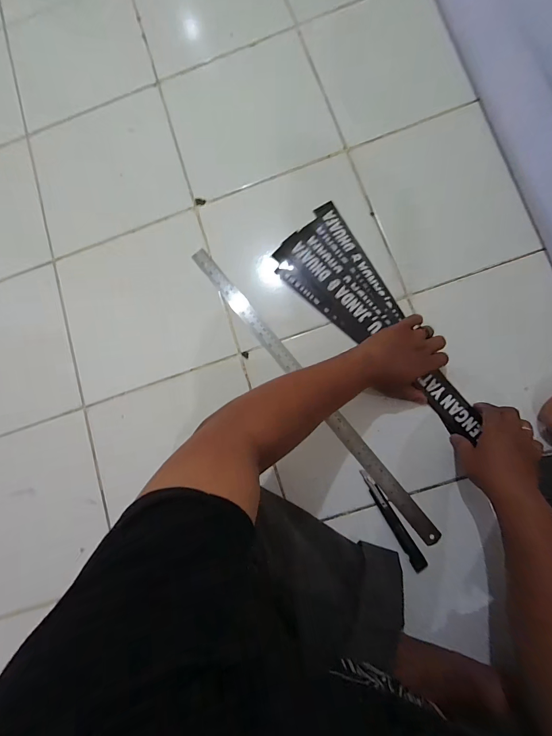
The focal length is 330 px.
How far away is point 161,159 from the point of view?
0.661 meters

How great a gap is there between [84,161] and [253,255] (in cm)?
40.0

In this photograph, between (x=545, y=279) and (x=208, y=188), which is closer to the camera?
(x=545, y=279)

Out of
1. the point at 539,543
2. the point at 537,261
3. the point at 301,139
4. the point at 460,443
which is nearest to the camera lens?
the point at 539,543

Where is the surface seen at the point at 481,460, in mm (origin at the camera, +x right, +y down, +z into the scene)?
(270, 122, 436)

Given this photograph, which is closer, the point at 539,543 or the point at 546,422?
the point at 539,543

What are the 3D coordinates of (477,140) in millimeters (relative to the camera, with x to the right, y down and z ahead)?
(343, -387, 571)

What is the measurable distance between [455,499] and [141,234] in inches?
27.77

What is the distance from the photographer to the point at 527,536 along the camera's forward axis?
0.384 metres

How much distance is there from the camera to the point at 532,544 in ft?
1.244

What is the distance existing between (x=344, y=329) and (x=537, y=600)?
0.417 metres

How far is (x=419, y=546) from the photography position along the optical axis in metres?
0.498

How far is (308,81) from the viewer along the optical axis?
65.2 centimetres

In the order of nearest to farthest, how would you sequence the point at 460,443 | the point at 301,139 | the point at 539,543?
1. the point at 539,543
2. the point at 460,443
3. the point at 301,139

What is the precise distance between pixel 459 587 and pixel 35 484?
0.740 meters

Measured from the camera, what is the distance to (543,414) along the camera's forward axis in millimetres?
503

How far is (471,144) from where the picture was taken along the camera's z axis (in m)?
0.573

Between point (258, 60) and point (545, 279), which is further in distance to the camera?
point (258, 60)

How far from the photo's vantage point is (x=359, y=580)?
457 millimetres

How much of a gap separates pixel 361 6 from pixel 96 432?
2.952 feet

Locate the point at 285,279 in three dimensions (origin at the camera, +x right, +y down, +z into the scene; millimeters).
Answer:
(16, -156, 587)

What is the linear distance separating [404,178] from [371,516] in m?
0.597

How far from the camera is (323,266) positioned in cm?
57.9
